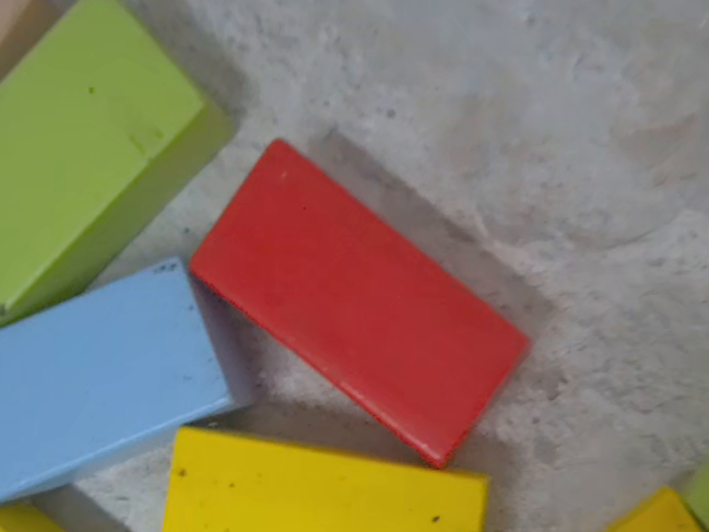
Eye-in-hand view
Would you say the point at (25, 442) lies more than 28cm from where the camera is? Answer in JSON. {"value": false}
Give the 3D distance separating the point at (359, 165) and the point at (197, 178). [cm] Answer in JSON. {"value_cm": 3}
Distance of the point at (359, 165) from the lens in cm? Answer in JSON. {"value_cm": 17}
The point at (3, 529) is how far from the camera in cm? Answer in JSON. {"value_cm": 16}
Estimate how far from the lens the point at (197, 178) is. [cm] Answer in JSON. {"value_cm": 18}
Distance of the point at (590, 32) from camera < 7.4cm? Answer in JSON. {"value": false}
